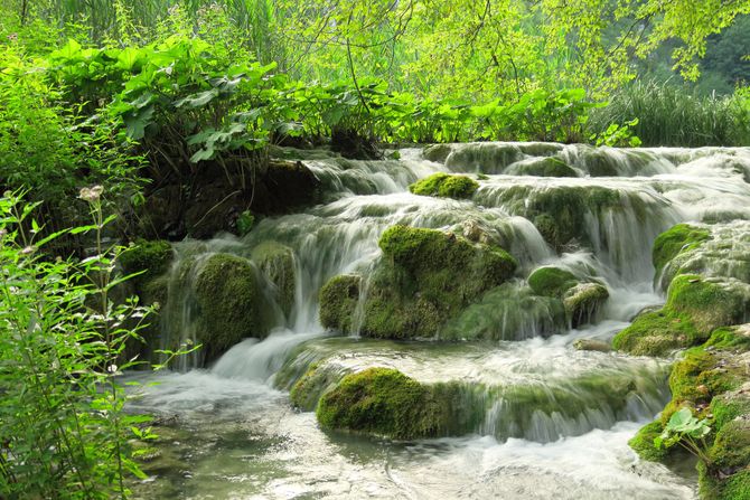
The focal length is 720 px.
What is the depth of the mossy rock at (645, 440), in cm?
409.0
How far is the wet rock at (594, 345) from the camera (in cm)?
552.7
